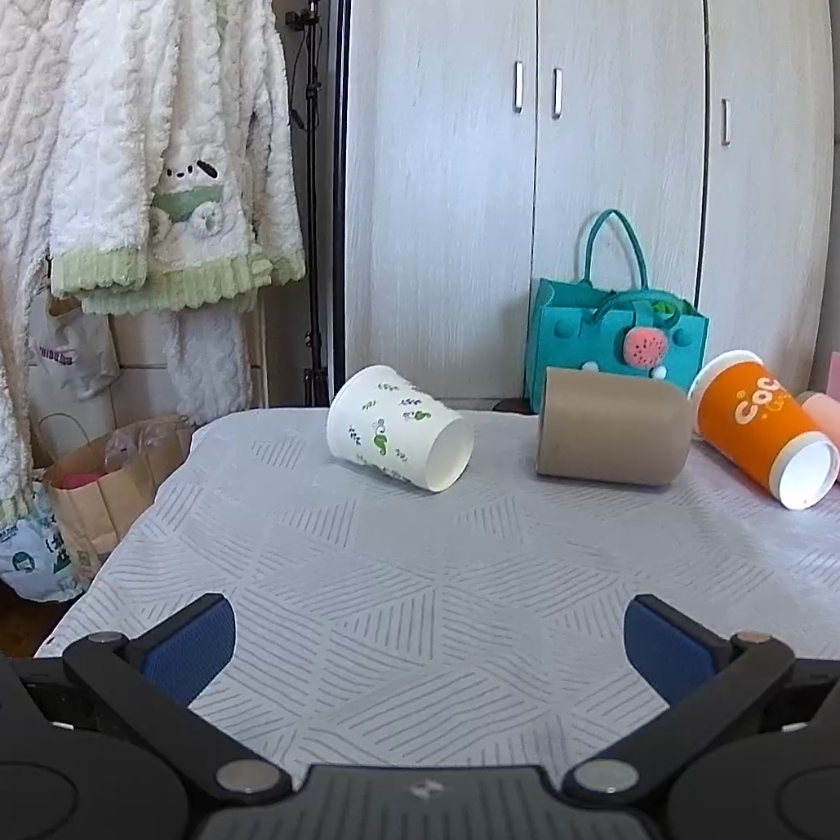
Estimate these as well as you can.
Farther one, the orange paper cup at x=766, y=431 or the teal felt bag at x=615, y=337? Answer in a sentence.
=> Measured from the camera, the farther of the orange paper cup at x=766, y=431 and the teal felt bag at x=615, y=337 is the teal felt bag.
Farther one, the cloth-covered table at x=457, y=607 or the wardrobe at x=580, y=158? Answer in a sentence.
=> Measured from the camera, the farther of the cloth-covered table at x=457, y=607 and the wardrobe at x=580, y=158 is the wardrobe.
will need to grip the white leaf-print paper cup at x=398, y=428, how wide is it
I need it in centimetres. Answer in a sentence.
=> The width of the white leaf-print paper cup at x=398, y=428 is 6.0cm.
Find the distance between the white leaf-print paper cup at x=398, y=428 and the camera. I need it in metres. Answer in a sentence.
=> From the viewpoint of this photo, the white leaf-print paper cup at x=398, y=428 is 0.382m away.
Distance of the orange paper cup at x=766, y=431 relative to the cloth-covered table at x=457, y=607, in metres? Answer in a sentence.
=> A straight line from the cloth-covered table at x=457, y=607 to the orange paper cup at x=766, y=431 would be 0.278m long.
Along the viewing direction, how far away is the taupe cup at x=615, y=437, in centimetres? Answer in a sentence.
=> The taupe cup at x=615, y=437 is at a depth of 38.9cm.
